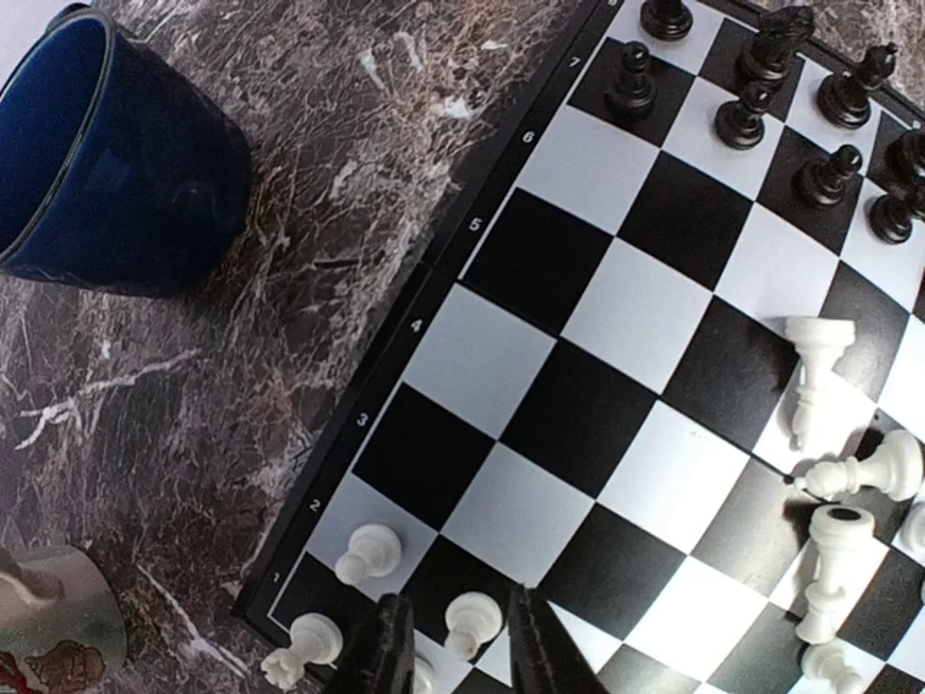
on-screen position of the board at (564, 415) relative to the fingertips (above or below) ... Above.
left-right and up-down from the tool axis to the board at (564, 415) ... 1.1 inches right, 0.7 inches up.
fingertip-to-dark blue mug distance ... 5.5 inches.
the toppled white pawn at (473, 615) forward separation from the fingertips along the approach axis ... 0.8 inches.
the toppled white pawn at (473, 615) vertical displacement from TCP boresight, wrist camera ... 1.2 inches down.
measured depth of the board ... 5.1 inches.
